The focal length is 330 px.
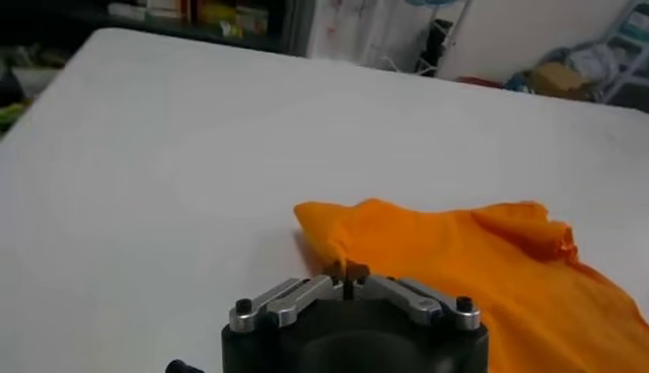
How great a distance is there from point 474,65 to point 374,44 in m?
0.732

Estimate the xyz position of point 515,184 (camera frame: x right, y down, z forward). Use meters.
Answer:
(0.245, -0.006, 0.431)

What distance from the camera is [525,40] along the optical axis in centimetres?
210.0

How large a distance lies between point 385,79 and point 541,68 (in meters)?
2.110

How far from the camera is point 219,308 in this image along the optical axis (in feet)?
0.735

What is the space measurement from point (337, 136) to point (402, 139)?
0.094 m

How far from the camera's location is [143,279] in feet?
0.744

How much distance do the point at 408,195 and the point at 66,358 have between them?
1.011 ft

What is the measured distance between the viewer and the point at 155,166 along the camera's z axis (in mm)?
308

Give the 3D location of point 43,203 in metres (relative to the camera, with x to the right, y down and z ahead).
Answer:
(-0.218, 0.010, 0.252)

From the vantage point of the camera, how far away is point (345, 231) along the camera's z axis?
0.271 metres

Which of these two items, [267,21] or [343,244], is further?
[267,21]

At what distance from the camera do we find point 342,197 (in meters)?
0.337

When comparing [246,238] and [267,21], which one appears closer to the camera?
[246,238]

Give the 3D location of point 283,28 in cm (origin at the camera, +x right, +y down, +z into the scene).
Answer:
(-21.7, -78.9, 163.1)

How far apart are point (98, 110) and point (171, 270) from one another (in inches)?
8.75

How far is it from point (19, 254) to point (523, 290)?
14.94 inches

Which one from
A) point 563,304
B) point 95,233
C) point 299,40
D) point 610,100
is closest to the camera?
point 95,233

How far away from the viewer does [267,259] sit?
10.30 inches

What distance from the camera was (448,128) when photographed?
510mm

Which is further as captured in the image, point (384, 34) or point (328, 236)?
point (384, 34)

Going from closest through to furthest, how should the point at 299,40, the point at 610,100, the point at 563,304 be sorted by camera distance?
the point at 563,304, the point at 299,40, the point at 610,100

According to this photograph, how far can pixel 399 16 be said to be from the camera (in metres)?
1.810
